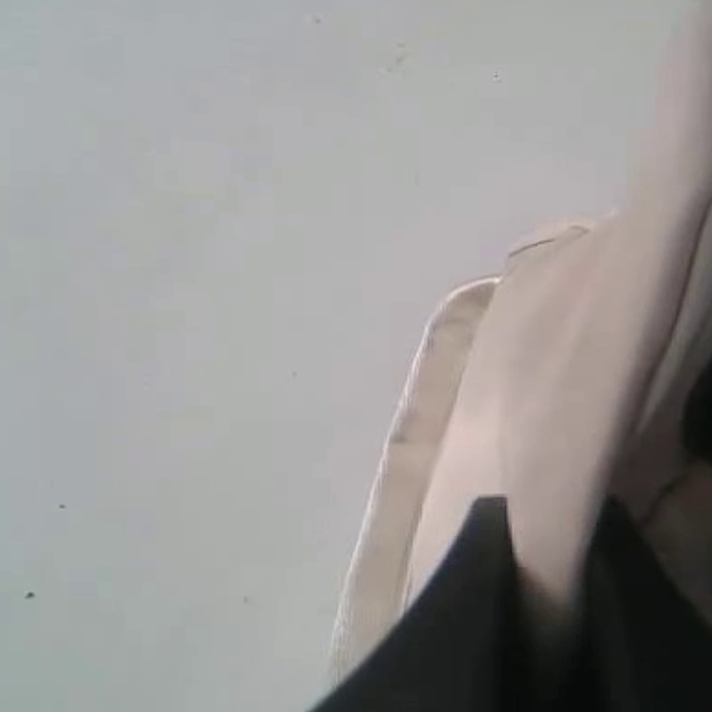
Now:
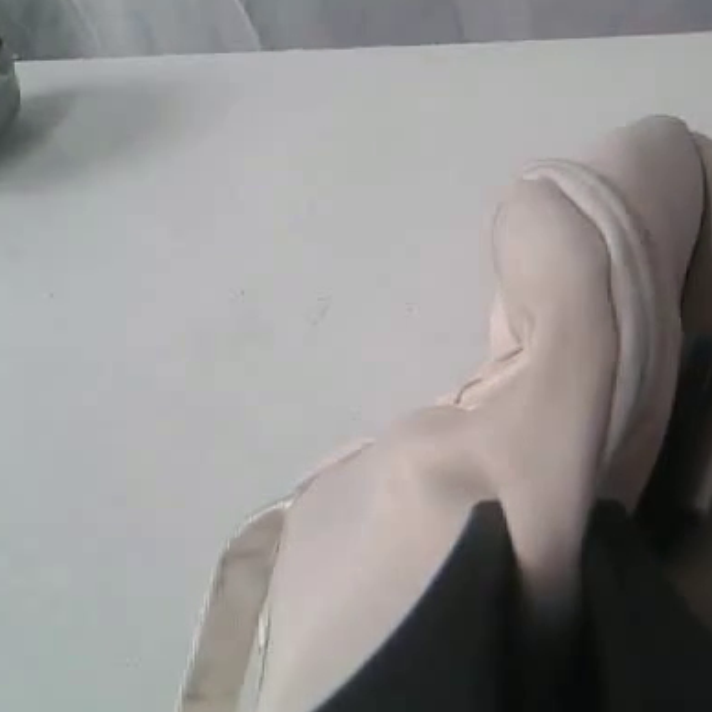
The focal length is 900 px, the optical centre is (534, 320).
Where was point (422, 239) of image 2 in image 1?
[525, 3]
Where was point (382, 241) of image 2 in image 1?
out of view
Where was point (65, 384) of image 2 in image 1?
[114, 84]
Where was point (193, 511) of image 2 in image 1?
[233, 248]
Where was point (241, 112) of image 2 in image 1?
out of view
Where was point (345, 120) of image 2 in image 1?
out of view
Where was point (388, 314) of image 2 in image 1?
[472, 80]
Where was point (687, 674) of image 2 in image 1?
on the gripper
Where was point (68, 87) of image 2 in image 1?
out of view
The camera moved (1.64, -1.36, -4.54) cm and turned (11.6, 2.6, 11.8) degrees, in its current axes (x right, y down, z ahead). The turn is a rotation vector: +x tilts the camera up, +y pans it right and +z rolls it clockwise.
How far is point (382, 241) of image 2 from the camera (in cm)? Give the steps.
Same point in image 1: out of view, so can't triangulate
Depth by eye ≈ 57.4 cm
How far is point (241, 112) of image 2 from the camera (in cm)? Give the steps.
Same point in image 1: out of view, so can't triangulate
Depth by eye ≈ 72.2 cm
